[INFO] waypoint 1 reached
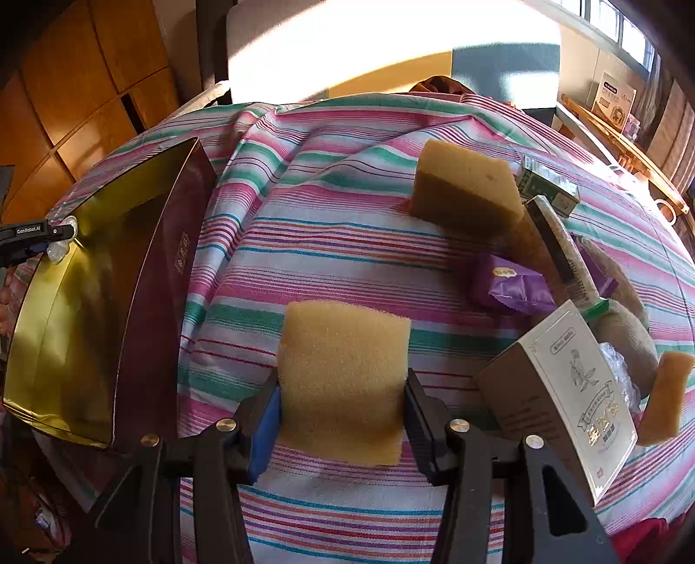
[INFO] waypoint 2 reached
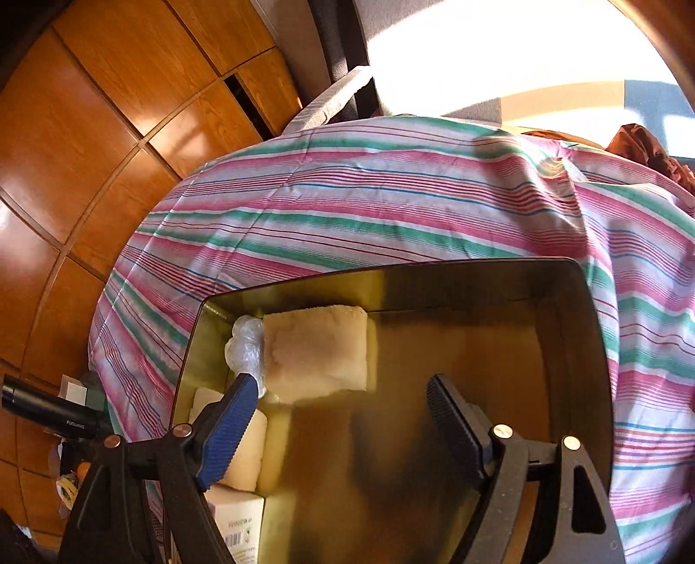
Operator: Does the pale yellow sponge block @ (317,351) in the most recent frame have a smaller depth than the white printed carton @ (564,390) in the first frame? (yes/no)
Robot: No.
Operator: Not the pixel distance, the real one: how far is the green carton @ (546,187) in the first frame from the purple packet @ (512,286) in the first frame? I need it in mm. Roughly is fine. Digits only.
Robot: 170
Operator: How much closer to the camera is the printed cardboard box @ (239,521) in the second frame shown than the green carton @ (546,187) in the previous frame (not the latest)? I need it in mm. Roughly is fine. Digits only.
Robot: 61
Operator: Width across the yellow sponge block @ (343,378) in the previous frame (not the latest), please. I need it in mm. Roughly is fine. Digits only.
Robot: 50
